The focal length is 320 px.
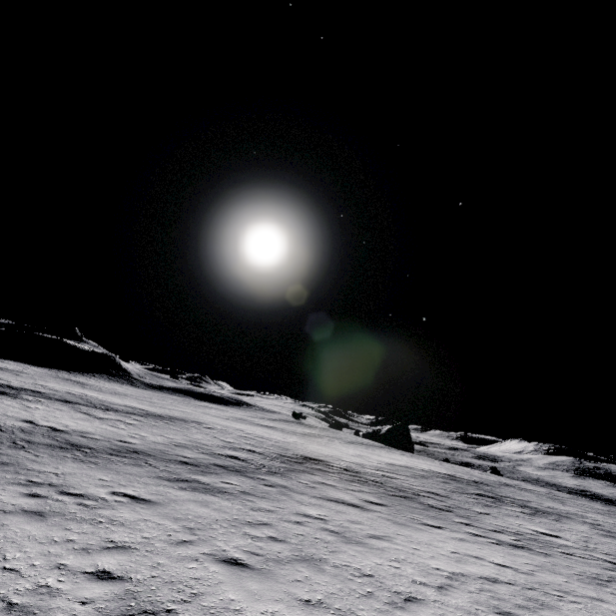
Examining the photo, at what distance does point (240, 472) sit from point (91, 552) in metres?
9.66

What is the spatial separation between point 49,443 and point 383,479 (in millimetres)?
19121

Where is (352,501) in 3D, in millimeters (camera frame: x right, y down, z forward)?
(1980, 8609, 14007)

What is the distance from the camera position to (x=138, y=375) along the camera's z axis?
75.4m

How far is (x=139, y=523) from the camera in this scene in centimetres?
721

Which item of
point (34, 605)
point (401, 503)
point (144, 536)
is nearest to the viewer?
point (34, 605)

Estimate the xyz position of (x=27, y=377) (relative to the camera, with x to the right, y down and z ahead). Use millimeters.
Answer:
(-31168, 7977, 35300)

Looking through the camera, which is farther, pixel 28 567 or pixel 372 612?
pixel 372 612

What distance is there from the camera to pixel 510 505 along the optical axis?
23099 mm

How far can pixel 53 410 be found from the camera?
1951 centimetres

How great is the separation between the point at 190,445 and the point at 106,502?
10.9 meters

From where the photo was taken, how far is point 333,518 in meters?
10.9

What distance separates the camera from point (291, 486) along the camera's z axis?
1418cm

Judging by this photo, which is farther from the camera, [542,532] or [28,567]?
[542,532]

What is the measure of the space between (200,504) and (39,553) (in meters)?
4.67

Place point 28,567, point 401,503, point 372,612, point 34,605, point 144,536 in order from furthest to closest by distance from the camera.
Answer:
1. point 401,503
2. point 144,536
3. point 372,612
4. point 28,567
5. point 34,605

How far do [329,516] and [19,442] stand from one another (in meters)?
11.7

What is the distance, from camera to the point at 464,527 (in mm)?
13888

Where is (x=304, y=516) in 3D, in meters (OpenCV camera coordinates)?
(-0.13, 6.89, 10.40)

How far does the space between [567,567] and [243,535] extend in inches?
470

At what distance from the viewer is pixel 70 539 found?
590 centimetres

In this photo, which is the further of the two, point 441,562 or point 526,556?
point 526,556

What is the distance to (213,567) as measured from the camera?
598cm
